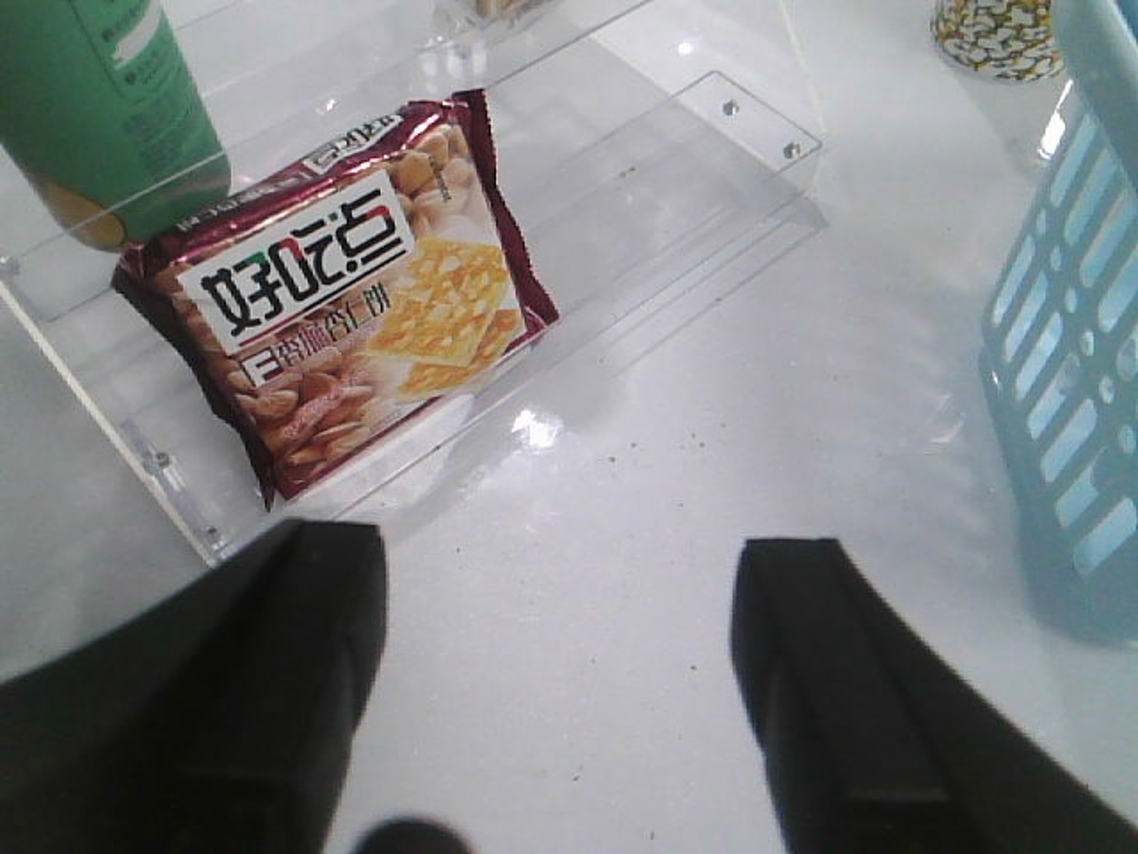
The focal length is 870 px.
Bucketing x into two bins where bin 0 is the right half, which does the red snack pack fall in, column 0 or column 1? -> Column 1
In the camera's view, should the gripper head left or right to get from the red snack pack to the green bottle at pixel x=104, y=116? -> Left
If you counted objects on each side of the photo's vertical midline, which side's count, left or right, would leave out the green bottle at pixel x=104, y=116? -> Right
